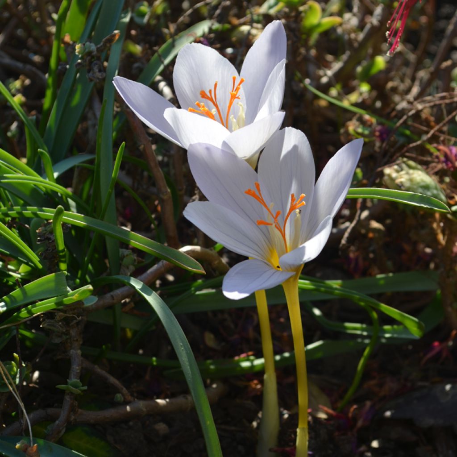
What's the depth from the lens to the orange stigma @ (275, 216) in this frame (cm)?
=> Roughly 28 cm.
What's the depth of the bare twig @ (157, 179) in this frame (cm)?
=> Roughly 33 cm.
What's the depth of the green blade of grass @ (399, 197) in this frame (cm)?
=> Roughly 28 cm.
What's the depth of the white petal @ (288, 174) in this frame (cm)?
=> Roughly 28 cm.
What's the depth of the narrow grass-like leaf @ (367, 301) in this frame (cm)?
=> Roughly 32 cm.
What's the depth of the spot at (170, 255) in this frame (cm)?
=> Roughly 29 cm.
